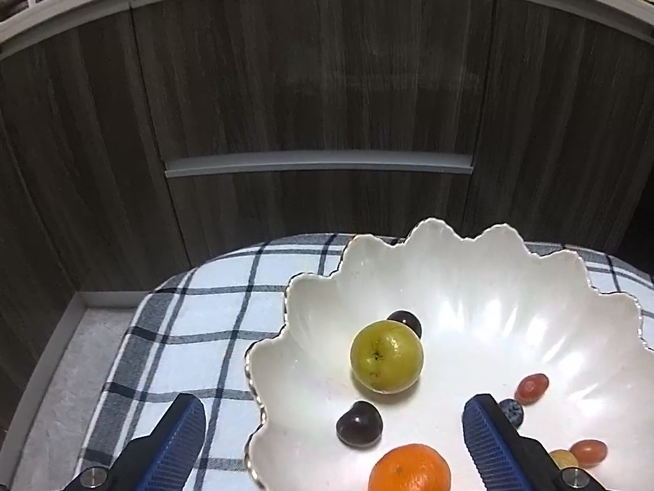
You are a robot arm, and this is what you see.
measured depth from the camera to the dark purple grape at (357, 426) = 9 in
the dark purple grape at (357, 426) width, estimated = 1 in
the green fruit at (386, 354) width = 2 in
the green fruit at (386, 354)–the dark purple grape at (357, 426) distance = 2 in
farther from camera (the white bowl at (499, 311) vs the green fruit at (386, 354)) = the white bowl
